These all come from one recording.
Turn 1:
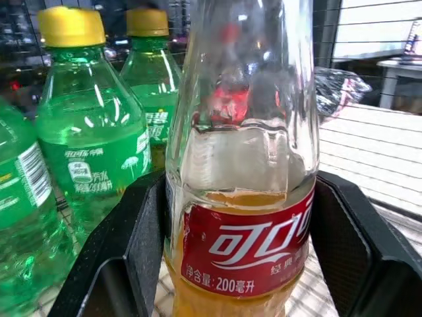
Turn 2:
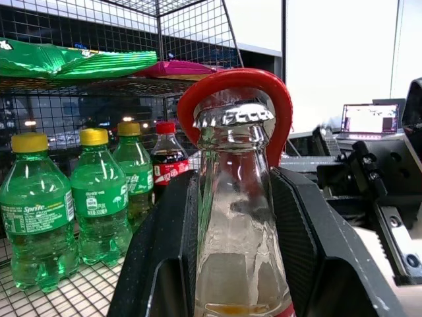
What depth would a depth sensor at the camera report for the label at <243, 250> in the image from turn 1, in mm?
About 75 millimeters.
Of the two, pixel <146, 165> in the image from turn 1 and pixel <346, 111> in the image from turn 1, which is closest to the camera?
Going with pixel <146, 165> in the image from turn 1.
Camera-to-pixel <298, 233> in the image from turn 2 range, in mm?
Roughly 68 millimeters.
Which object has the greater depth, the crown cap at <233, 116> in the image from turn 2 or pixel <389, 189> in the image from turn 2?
Pixel <389, 189> in the image from turn 2, it's more distant.
